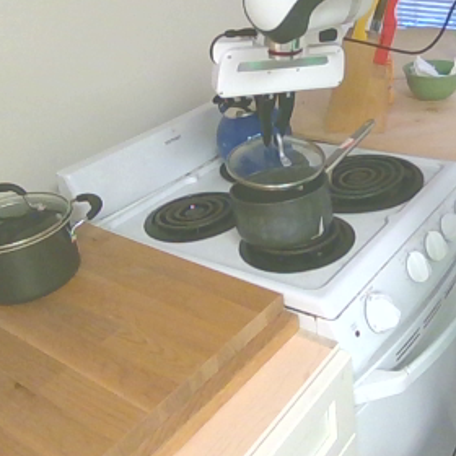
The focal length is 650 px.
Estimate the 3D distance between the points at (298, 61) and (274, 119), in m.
0.100
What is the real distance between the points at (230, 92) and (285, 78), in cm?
8.5
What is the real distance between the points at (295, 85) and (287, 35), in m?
0.209
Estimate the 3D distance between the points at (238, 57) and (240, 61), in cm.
0.6
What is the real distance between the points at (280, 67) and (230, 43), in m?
0.083
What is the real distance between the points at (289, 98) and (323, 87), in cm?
5.5
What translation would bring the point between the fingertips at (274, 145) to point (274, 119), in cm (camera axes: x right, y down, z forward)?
0.1, -3.9, -3.8
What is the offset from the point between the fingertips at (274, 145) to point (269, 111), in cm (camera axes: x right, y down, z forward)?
-0.6, -5.1, -4.9
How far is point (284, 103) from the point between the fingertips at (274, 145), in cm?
8.0
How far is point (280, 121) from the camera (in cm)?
100.3
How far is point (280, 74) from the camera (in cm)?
95.3
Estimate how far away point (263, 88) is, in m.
0.954
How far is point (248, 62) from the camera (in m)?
0.928
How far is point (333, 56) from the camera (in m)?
0.965
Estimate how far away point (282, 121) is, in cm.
100.4
